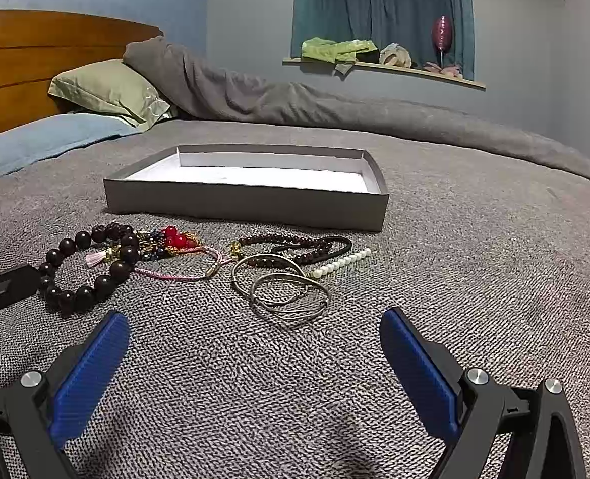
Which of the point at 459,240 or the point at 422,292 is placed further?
the point at 459,240

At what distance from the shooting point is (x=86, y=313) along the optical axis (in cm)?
16.4

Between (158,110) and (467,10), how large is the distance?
2422 millimetres

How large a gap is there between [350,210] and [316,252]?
0.191 ft

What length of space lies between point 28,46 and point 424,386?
1.38 m

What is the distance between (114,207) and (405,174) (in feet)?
1.42

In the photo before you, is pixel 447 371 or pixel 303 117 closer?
pixel 447 371

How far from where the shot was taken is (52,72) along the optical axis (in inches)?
31.73

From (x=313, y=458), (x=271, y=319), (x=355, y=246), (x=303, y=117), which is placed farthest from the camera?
(x=303, y=117)

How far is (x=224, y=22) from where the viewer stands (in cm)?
206.8

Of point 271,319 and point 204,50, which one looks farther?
point 204,50

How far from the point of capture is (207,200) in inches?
11.09

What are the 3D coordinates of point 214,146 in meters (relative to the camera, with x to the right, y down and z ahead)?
(-0.120, -0.142, 0.446)

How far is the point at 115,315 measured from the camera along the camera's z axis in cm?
9.5

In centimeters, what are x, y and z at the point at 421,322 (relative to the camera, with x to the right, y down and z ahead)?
(7.6, 4.9, 16.9)

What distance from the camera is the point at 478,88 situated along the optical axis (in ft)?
6.36

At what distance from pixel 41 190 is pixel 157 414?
1.406 ft

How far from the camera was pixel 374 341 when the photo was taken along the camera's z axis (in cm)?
16.2

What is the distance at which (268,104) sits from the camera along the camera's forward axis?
0.97m

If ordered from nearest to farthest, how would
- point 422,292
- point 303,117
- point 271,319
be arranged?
1. point 271,319
2. point 422,292
3. point 303,117

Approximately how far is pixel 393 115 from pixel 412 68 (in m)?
1.79

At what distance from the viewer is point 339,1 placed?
2302 millimetres

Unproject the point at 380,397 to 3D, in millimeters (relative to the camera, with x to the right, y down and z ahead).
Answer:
(44, 77, 135)
